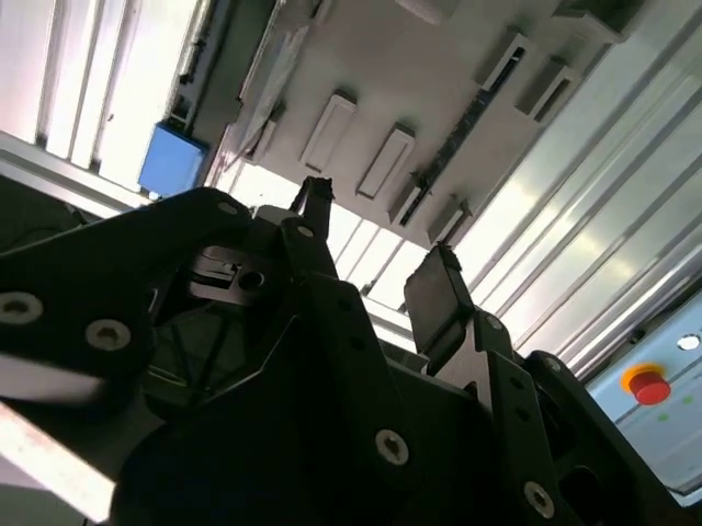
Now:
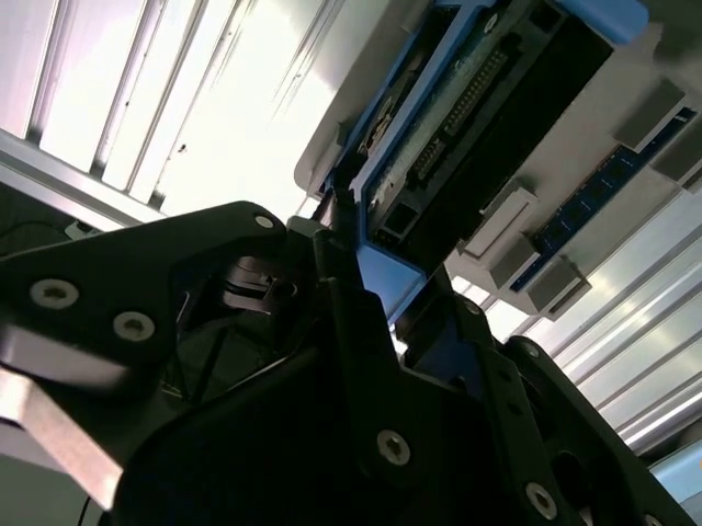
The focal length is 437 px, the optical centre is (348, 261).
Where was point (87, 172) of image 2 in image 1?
[33, 143]
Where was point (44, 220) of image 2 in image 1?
[48, 221]
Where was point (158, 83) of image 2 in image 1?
[81, 61]
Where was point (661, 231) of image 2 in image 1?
[540, 168]
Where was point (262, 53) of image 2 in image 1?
[162, 28]
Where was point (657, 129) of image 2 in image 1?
[498, 69]
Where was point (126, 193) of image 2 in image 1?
[69, 160]
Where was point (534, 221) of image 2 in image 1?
[420, 163]
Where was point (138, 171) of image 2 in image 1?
[76, 140]
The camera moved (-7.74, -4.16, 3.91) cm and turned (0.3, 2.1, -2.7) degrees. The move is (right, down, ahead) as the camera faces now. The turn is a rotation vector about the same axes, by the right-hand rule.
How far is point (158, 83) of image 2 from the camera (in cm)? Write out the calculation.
In image 1: (81, 61)
Lens distortion: small
Corrected for the turn = (81, 61) rotated by (-0.3, -2.1, 2.7) degrees = (69, 46)
Shift in x = 69 - 158 = -89 px
Pixels from centre = 69 - 348 = -279 px
Depth = (focal length * move right - pixels from centre * move ahead) / shift = (437 * (-7.74) - (-279) * 3.91) / (-89) = (-3382.38 - (-1090.89)) / (-89) = -2291.49 / (-89) = 25.7 cm
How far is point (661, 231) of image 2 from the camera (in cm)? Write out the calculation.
In image 1: (540, 168)
Lens distortion: small
Corrected for the turn = (540, 168) rotated by (-0.3, -2.1, 2.7) degrees = (525, 180)
Shift in x = 525 - 661 = -136 px
Pixels from centre = 525 - 348 = 177 px
Depth = (focal length * move right - pixels from centre * move ahead) / shift = (437 * (-7.74) - 177 * 3.91) / (-136) = (-3382.38 - 692.07) / (-136) = -4074.45 / (-136) = 30.0 cm
